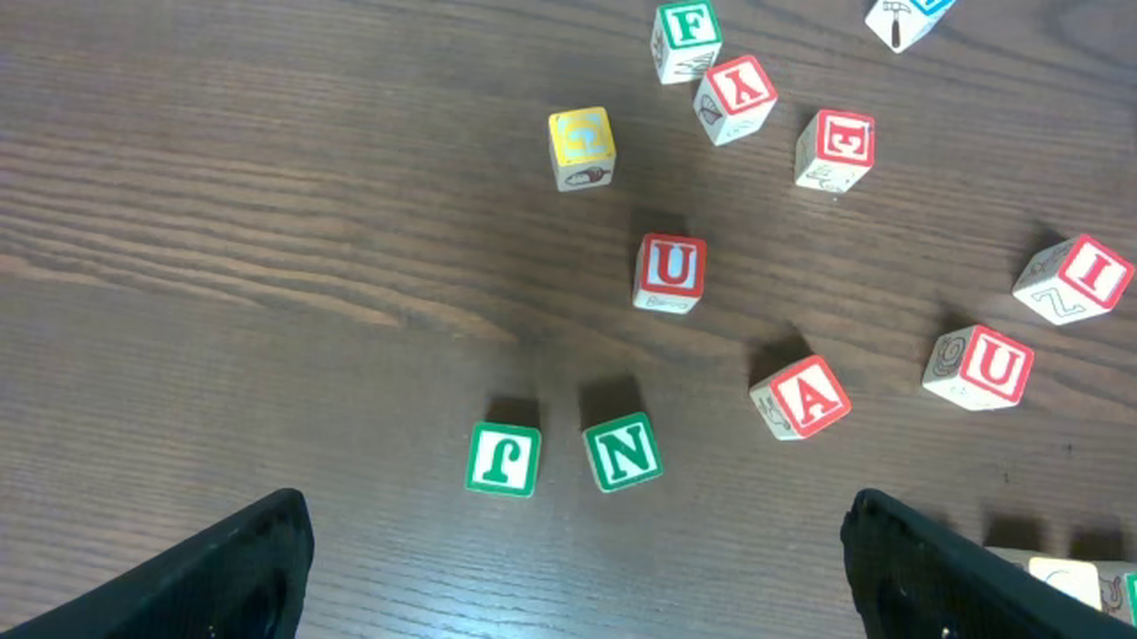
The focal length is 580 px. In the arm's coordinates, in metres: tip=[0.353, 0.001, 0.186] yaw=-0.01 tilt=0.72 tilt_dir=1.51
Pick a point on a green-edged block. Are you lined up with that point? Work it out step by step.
Green-edged block: pixel (626, 460)
Spot straight below the gripper: (552, 493)
Gap right in the picture ~ 0.032 m
Gap up in the picture ~ 0.015 m
Picture right, in the arm's axes = (cos(yaw), sin(yaw)) = (cos(-0.01), sin(-0.01)) = (1.000, -0.010)
Picture up, in the arm's axes = (-sin(yaw), cos(yaw)) = (0.010, 1.000)
Move = gap right * picture right + gap up * picture up = 0.032 * (1.000, -0.010) + 0.015 * (0.010, 1.000) = (0.032, 0.015) m
Goal = tip + move = (0.353, 0.001) + (0.032, 0.015) = (0.385, 0.016) m
Distance to move = sqrt(0.032**2 + 0.015**2) = 0.035 m
Lined up (within 0.02 m)? 0.035 >= 0.02, so no
